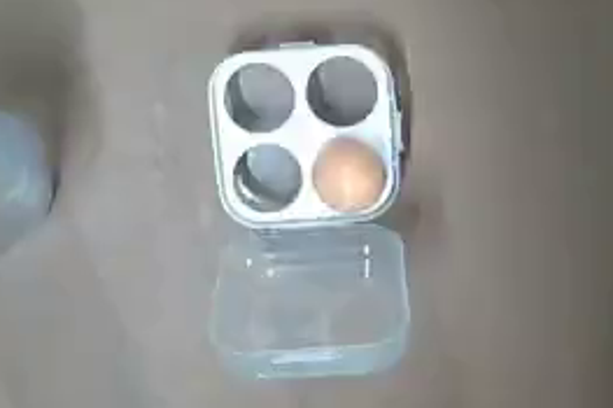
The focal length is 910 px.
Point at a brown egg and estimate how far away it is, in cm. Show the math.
Location: (348, 166)
Endpoints: (316, 159), (380, 191)
Size in the image = √((380 − 316)² + (191 − 159)²) = 72 px
Real size ≈ 4.1 cm
Distance from the camera = focal length × real size ÷ size in the image = 910 × 4.1 ÷ 72 = 51.8 cm
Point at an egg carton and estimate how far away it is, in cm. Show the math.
Location: (285, 99)
Endpoints: (212, 143), (400, 127)
Size in the image = √((400 − 212)² + (143 − 127)²) = 189 px
Real size ≈ 10.8 cm
Distance from the camera = focal length × real size ÷ size in the image = 910 × 10.8 ÷ 189 = 52.0 cm
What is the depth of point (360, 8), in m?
0.525
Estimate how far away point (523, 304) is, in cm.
56.5
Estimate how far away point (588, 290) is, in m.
0.560
